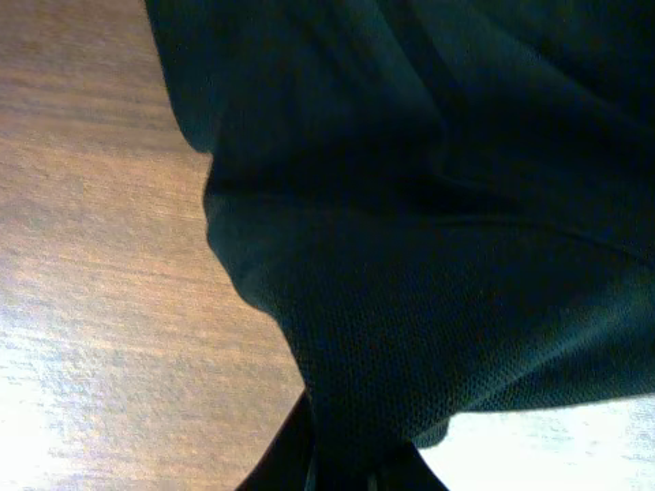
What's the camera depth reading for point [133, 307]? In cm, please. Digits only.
22.6
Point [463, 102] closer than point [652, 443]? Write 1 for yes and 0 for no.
1
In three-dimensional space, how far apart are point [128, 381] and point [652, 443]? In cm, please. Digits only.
29.9
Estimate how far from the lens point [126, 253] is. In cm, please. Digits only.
22.3
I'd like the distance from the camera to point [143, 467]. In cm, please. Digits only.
23.6
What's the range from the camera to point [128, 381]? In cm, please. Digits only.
23.0
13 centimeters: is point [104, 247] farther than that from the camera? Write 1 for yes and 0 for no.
1
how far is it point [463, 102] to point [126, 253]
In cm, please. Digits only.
17.9
